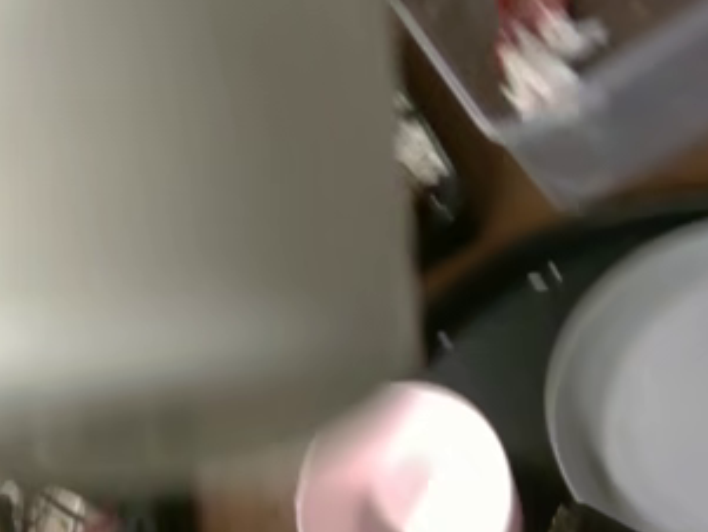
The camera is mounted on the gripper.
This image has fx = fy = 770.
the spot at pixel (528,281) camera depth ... 48.8 cm
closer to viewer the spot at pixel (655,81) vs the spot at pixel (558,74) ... the spot at pixel (655,81)
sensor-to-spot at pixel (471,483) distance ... 43.6 cm
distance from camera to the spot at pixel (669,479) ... 39.4 cm
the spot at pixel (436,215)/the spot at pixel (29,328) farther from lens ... the spot at pixel (436,215)
